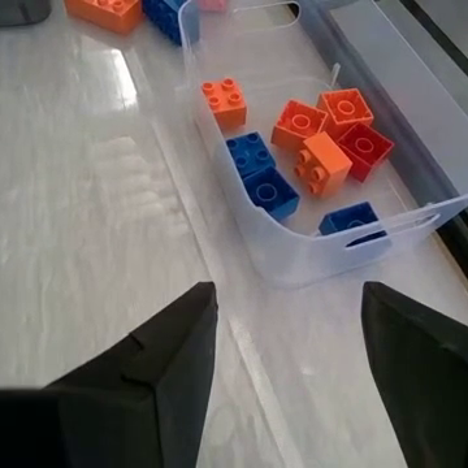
If the blue block at (272, 193) and the red block at (367, 147) traded places, would the blue block at (272, 193) then be on the left or right of the red block at (367, 147) in the photo?
Answer:
right
Which half of the picture would contain the red block at (367, 147), right or left, after a flip that keeps the top and bottom edges where they are?
Answer:
left
